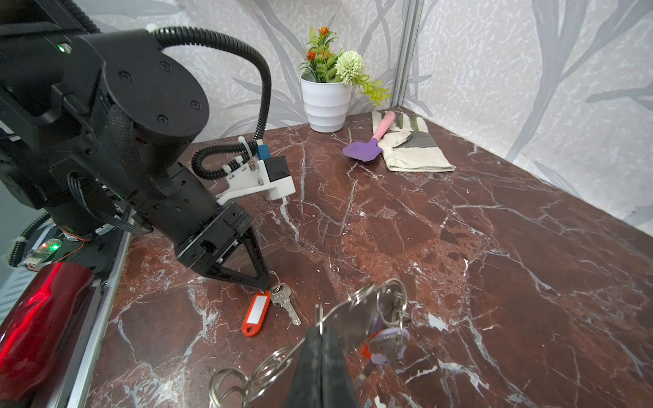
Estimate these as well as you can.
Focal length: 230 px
estimated 3D distance, point (515, 269) to point (217, 208) = 367 millimeters.
point (115, 379) camera range = 216 millimeters.
proximity winner point (520, 148) vs point (447, 373) = Point (447, 373).
camera range gap point (515, 269) over point (217, 208) = 70 millimeters.
point (368, 139) depth = 566 millimeters.
point (197, 354) camera range = 230 millimeters.
